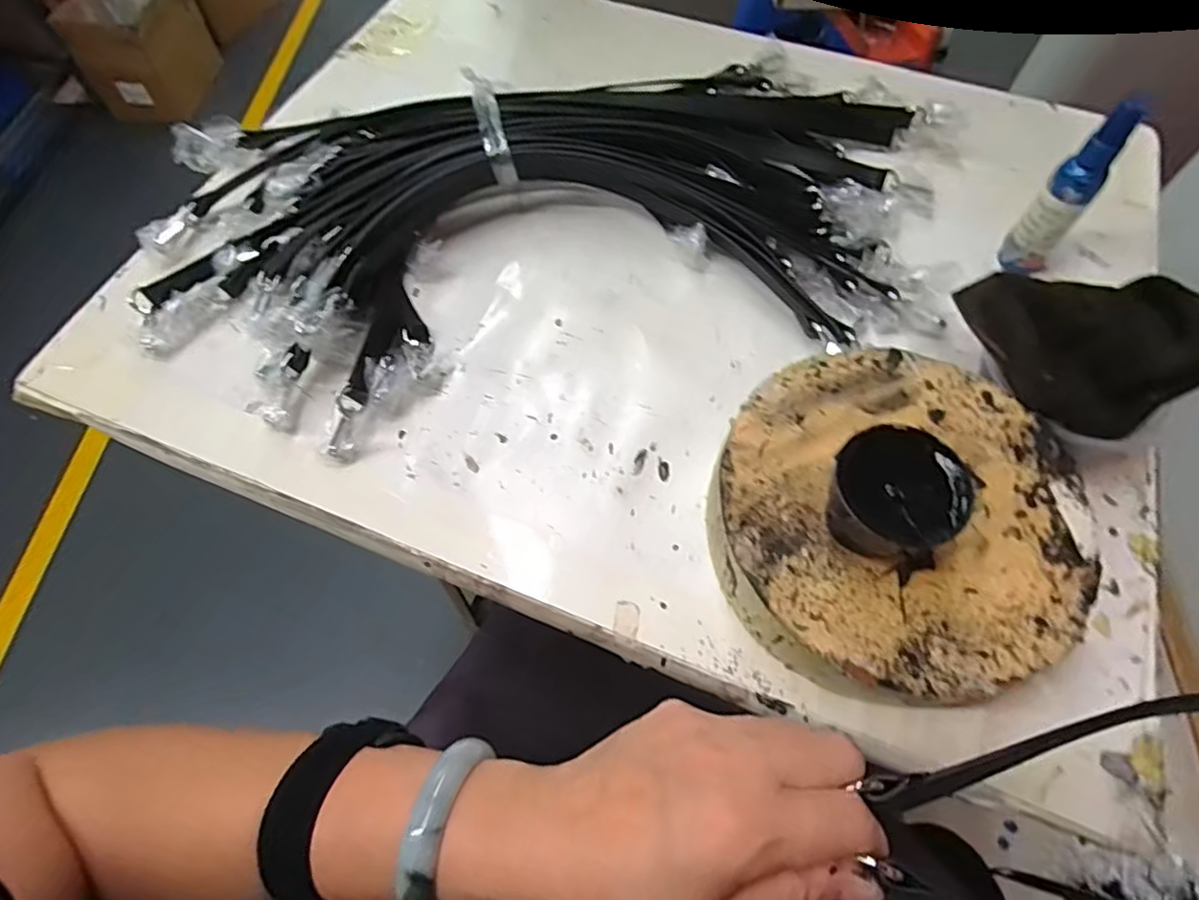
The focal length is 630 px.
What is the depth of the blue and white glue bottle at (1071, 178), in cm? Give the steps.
Endpoints: (1134, 101), (1010, 272)
Physical size ≈ 14.9 cm
Size in pixels = sqrt((1134 - 1010)^2 + (272 - 101)^2) = 211 px
Distance from the camera = focal length * physical size / size in pixels = 630 * 14.9 / 211 = 44.5 cm
